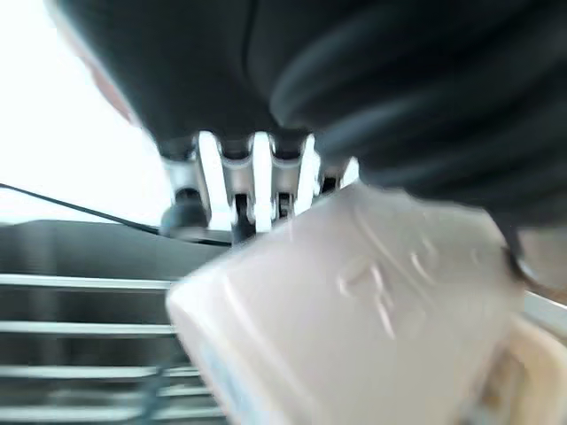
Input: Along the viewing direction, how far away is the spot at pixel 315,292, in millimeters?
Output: 80 mm from the camera.
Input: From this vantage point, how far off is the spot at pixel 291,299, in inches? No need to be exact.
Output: 3 in or so.
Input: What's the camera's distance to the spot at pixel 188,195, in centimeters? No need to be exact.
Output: Depth: 10 cm.
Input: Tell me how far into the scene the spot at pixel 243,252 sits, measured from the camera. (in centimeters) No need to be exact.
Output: 9 cm, roughly.
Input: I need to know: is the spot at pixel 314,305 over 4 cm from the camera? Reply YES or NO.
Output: YES.
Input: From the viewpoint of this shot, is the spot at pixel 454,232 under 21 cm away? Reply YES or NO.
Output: YES.
